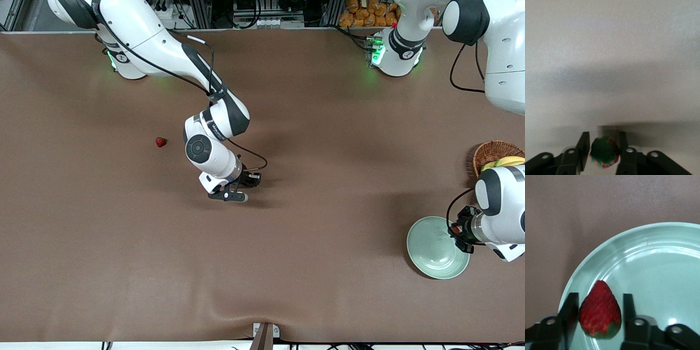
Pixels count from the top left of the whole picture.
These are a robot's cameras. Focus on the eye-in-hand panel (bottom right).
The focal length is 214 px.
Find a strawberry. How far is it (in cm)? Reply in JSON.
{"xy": [599, 309], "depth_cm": 13.6}
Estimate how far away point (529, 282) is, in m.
0.219
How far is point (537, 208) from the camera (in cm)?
21.1
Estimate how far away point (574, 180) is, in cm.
20.3
